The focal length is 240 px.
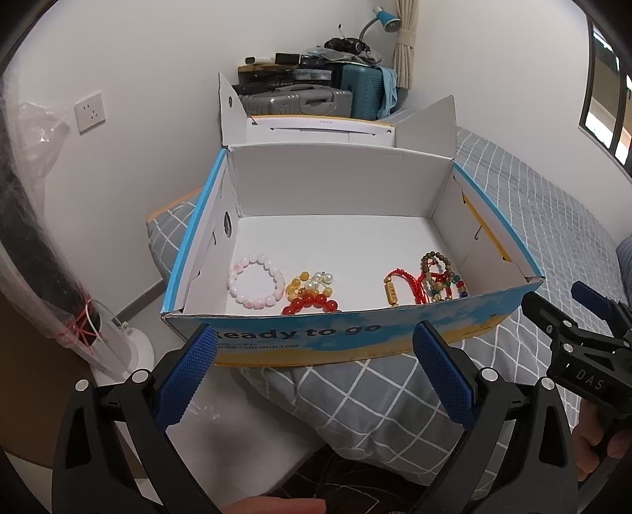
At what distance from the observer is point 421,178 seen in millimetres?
332

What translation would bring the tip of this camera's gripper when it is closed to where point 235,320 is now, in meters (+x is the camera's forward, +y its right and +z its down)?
(0.006, -0.047, 0.001)

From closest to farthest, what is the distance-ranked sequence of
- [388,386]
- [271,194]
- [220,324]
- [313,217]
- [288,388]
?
[220,324]
[388,386]
[288,388]
[271,194]
[313,217]

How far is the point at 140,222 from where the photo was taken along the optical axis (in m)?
0.67

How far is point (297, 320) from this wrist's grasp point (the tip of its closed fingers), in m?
0.01

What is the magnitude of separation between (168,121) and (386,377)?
84.0cm

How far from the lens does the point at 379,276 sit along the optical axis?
30.2 cm

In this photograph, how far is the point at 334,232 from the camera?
350 mm

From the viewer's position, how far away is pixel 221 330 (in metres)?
0.15

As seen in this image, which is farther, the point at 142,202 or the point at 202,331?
the point at 142,202

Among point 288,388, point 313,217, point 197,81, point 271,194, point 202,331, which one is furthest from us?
point 197,81

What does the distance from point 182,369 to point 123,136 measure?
75.5cm

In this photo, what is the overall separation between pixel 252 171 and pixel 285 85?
1.921 ft

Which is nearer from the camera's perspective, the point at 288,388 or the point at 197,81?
the point at 288,388

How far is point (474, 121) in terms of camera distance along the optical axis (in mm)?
898

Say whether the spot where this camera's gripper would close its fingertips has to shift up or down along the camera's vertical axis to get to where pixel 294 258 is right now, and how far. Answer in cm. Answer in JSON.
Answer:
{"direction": "up", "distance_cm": 3.6}

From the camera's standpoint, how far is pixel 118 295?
69.0 cm

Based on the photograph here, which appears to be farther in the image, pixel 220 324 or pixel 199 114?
pixel 199 114

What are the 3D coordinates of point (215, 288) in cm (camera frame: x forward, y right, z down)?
(23.2, -10.1, 2.8)

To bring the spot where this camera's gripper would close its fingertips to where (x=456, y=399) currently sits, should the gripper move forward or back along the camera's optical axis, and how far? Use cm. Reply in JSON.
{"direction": "back", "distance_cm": 6.6}

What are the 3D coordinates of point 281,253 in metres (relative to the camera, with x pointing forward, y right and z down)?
(0.318, -0.043, -0.009)

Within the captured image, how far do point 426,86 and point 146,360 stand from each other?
1772mm

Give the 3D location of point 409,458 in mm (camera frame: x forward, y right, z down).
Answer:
(185, 105, 218)

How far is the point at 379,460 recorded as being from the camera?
0.21 metres

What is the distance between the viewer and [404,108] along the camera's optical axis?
1.10 m

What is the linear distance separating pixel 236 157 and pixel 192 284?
18.5cm

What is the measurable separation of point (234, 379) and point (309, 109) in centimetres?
90.0
